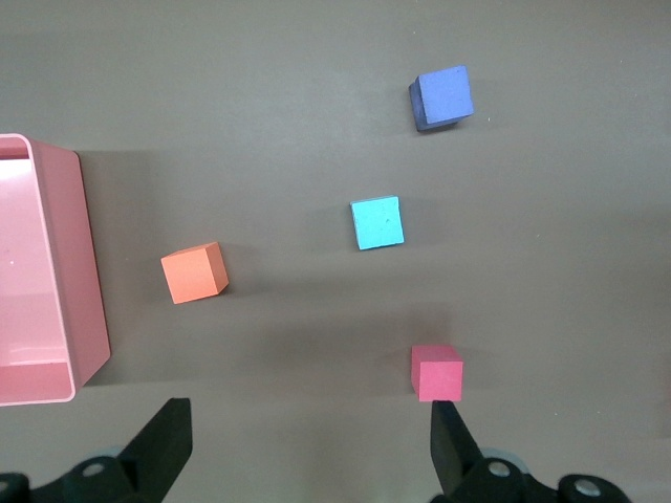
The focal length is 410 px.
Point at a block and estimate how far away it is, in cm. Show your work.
Pixel: (441, 100)
Edges: (412, 104), (470, 92)
Apparent size = √((470 − 412)² + (104 − 92)²) = 59 px
Physical size ≈ 7.2 cm
Depth = focal length × physical size ÷ apparent size = 410 × 7.2 ÷ 59 = 50.0 cm
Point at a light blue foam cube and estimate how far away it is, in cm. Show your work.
Pixel: (379, 225)
Edges: (374, 199), (381, 247)
Apparent size = √((381 − 374)² + (247 − 199)²) = 49 px
Physical size ≈ 6.1 cm
Depth = focal length × physical size ÷ apparent size = 410 × 6.1 ÷ 49 = 51.0 cm
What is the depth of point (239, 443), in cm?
62.6
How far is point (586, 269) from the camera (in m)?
0.591
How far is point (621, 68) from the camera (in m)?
0.546
